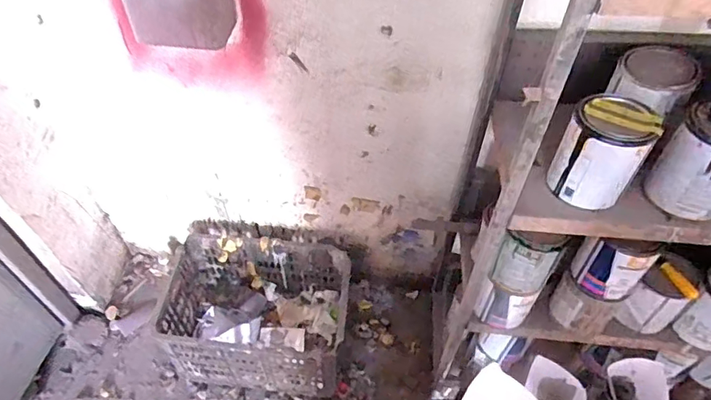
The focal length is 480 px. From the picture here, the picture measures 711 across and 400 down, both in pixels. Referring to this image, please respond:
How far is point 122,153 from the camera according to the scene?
4.630ft

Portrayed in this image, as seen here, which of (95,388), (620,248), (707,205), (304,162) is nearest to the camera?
(707,205)

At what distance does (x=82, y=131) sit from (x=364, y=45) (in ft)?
2.781

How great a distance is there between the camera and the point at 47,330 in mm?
1332

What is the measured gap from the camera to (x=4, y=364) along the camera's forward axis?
1.205 meters

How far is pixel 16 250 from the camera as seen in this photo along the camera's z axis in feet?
3.902

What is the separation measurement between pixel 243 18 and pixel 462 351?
1.017 meters

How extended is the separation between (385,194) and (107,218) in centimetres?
86.5

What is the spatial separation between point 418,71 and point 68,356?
128.0 cm

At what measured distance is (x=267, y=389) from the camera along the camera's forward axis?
1336 mm

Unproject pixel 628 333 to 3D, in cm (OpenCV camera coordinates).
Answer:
(54.4, 27.1, 101.1)

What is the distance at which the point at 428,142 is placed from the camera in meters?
1.127

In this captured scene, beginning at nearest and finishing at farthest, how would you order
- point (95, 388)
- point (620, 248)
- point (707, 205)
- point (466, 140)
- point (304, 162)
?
point (707, 205)
point (620, 248)
point (466, 140)
point (304, 162)
point (95, 388)

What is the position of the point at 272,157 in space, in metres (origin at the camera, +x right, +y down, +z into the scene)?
(-0.215, -0.108, 1.233)

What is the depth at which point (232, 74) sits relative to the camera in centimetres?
102.7

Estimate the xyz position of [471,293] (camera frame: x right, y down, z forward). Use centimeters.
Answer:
(21.5, 17.7, 92.8)

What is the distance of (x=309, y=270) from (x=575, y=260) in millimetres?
795

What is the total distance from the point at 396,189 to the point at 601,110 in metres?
0.611

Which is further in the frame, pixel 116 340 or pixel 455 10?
pixel 116 340

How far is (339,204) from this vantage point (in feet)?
4.313

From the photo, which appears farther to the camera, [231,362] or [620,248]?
[231,362]

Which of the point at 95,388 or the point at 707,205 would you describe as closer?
the point at 707,205

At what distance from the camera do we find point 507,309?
93.2 centimetres
